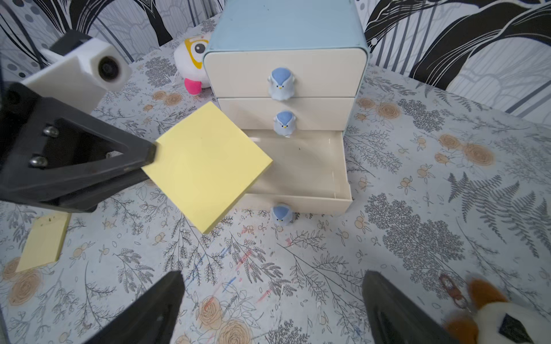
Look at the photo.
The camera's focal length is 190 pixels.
<question>Suppose someone exchanges the positions of the drawer chest at 286,29 and the small brown-and-white plush at 492,312; where would the small brown-and-white plush at 492,312 sit relative to the drawer chest at 286,29 in the photo, right or left? Format: JSON</question>
<answer>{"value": "left"}</answer>
<question>To slide the drawer chest at 286,29 away from the small brown-and-white plush at 492,312, which way should I push it, left or right, from the camera's view? Format: JSON</question>
<answer>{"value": "left"}</answer>
